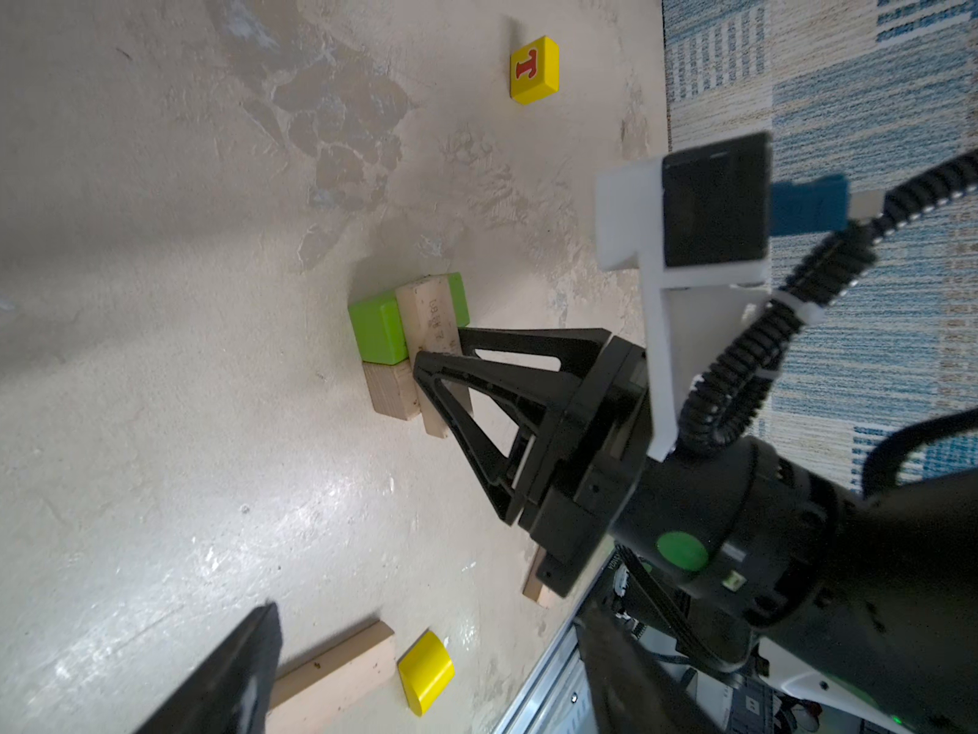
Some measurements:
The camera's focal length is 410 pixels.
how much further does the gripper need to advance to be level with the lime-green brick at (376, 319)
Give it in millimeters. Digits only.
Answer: 130
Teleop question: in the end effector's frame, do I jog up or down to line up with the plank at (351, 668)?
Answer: down
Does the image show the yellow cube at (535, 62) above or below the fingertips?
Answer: above
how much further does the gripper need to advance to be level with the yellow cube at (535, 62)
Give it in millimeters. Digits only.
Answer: 280
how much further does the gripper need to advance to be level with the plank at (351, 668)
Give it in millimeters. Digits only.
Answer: 63
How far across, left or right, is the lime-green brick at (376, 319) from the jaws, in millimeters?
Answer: left: 26
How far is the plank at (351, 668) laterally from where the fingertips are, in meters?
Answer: left: 0.041
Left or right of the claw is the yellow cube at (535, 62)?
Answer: right
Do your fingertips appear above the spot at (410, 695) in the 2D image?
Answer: yes
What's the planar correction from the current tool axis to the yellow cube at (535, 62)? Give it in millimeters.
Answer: right: 77; up: 129
